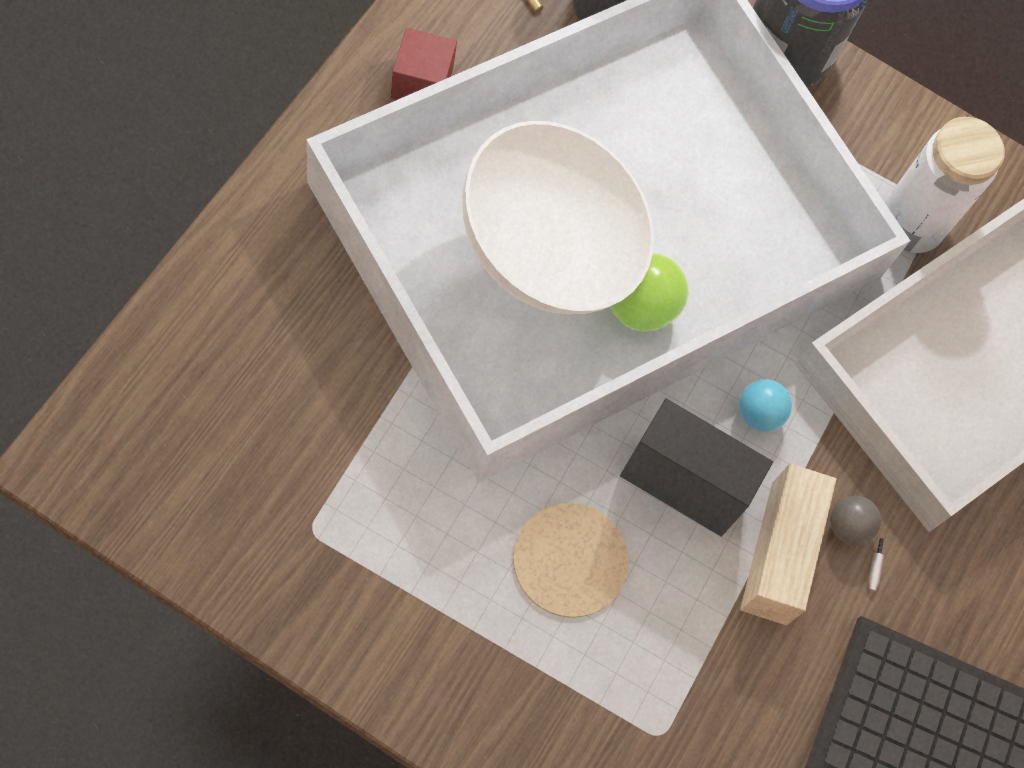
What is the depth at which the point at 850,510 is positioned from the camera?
127.8 centimetres

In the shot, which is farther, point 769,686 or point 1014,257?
point 1014,257

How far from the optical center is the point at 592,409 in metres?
1.268

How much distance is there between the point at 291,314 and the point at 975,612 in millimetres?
606

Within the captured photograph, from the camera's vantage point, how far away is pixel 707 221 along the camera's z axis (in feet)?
4.565

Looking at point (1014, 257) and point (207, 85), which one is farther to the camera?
point (207, 85)

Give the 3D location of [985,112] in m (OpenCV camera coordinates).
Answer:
(0.698, -0.400, 2.376)

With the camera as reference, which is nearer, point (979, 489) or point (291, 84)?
point (979, 489)

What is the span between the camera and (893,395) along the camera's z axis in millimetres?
1354

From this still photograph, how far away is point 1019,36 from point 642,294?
4.559 feet

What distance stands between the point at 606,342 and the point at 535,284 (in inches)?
3.69

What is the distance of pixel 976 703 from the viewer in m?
1.256

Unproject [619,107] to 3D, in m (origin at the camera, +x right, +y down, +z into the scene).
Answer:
(0.095, -0.244, 1.421)

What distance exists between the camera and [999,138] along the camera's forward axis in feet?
4.224

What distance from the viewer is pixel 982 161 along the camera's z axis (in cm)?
127.8

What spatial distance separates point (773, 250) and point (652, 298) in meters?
0.155

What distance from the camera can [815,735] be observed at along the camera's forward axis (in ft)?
4.103
